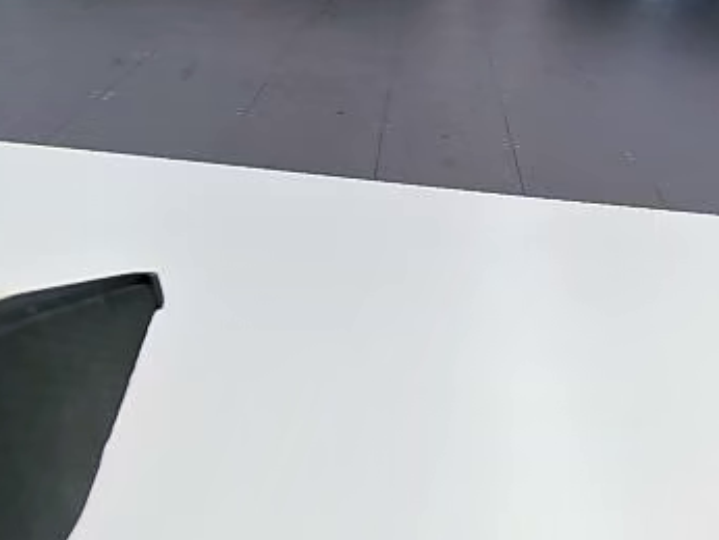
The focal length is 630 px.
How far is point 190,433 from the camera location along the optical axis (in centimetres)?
26.5

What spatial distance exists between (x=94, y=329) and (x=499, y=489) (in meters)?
0.193

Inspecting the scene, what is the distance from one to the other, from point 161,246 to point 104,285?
0.281 meters

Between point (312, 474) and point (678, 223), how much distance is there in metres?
0.320

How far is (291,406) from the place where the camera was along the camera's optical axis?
0.277 metres

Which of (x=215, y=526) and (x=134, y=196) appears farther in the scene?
(x=134, y=196)

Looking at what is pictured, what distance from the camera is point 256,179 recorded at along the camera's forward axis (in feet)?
1.431

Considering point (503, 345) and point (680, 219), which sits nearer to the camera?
point (503, 345)

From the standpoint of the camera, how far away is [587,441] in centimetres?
26.2

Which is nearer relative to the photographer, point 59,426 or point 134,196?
point 59,426

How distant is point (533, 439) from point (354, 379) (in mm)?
83

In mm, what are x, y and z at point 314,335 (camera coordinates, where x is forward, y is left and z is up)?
(312, 20, -31)

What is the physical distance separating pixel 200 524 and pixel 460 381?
0.120 m

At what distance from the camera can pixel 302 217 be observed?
399mm

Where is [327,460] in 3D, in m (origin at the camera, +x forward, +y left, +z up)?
(0.255, 0.012, -0.074)

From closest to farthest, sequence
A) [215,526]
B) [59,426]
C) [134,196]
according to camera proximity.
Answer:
[59,426] → [215,526] → [134,196]

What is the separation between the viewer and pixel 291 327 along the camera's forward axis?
0.318 metres

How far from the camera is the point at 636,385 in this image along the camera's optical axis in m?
0.291

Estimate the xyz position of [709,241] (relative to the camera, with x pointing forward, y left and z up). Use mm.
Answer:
(403, -241, 19)

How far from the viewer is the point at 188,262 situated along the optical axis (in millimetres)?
356

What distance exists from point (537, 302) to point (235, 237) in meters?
0.176

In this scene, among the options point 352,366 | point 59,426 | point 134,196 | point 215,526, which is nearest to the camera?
point 59,426

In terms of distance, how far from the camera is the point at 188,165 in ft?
1.462
